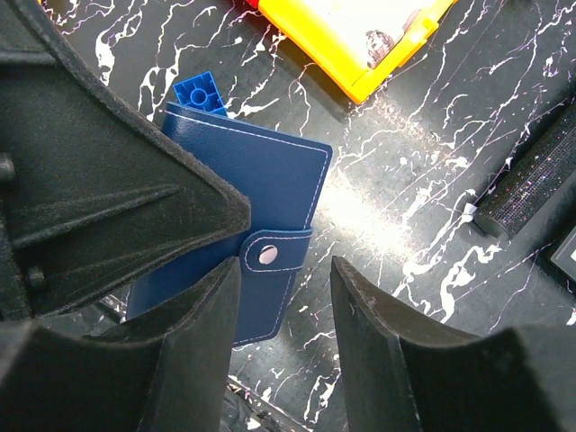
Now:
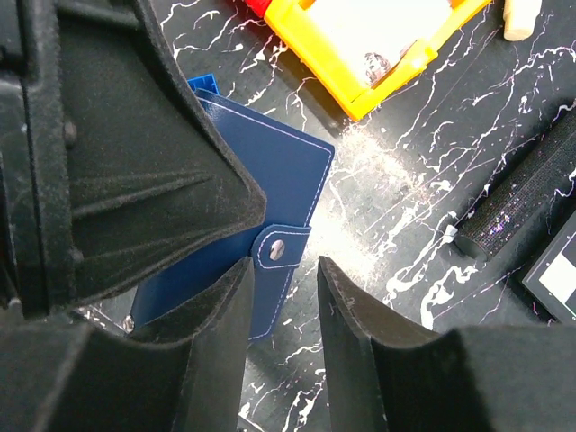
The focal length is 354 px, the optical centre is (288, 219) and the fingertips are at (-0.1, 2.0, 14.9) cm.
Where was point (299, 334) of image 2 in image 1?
[315, 320]
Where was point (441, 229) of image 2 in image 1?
[459, 208]
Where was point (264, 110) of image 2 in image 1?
[266, 101]
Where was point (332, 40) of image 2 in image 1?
[331, 22]
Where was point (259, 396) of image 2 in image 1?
[280, 381]
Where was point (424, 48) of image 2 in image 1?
[423, 19]
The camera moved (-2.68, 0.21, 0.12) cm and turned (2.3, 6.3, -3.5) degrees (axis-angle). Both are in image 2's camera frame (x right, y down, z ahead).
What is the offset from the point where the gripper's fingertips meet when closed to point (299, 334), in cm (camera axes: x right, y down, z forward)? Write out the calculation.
Match in image 1: (315, 320)
Lens distortion: small
Without the rotation = (315, 320) rotated by (-2.3, -6.3, 3.5) degrees = (269, 336)
Shift in x = 269 - 299 = -30 px
Pixels from centre = 269 - 288 = -19 px
Depth = (focal length × move right - pixels from centre × move ahead) / shift = (354 × (-2.68) - (-19) × 0.12) / (-30) = (-948.72 - (-2.28)) / (-30) = -946.44 / (-30) = 31.5 cm
Right of the camera = (x - centre x) × depth / focal length = (299 - 288) × 31.5 / 354 = 1.0 cm
Down from the camera = (y - centre y) × depth / focal length = (334 - 219) × 31.5 / 354 = 10.2 cm
Offset = (right, down, depth) - fingertips = (1.0, 10.2, 31.5) - (-0.1, 2.0, 14.9) = (1.1, 8.2, 16.6) cm
If I closed now, would that point be between the fingertips? no
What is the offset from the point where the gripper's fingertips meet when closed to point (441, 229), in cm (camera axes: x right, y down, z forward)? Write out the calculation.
Match in image 1: (459, 208)
Lens distortion: small
Without the rotation = (459, 208) rotated by (-2.3, -6.3, 3.5) degrees = (413, 231)
Shift in x = 413 - 441 = -28 px
Pixels from centre = 413 - 288 = 125 px
Depth = (focal length × move right - pixels from centre × move ahead) / shift = (354 × (-2.68) - 125 × 0.12) / (-28) = (-948.72 - 15) / (-28) = -963.72 / (-28) = 34.4 cm
Right of the camera ≈ 15.0 cm
Down from the camera ≈ 0.9 cm
Offset = (right, down, depth) - fingertips = (15.0, 0.9, 34.4) - (-0.1, 2.0, 14.9) = (15.1, -1.1, 19.5) cm
If I closed now, would that point be between the fingertips? no
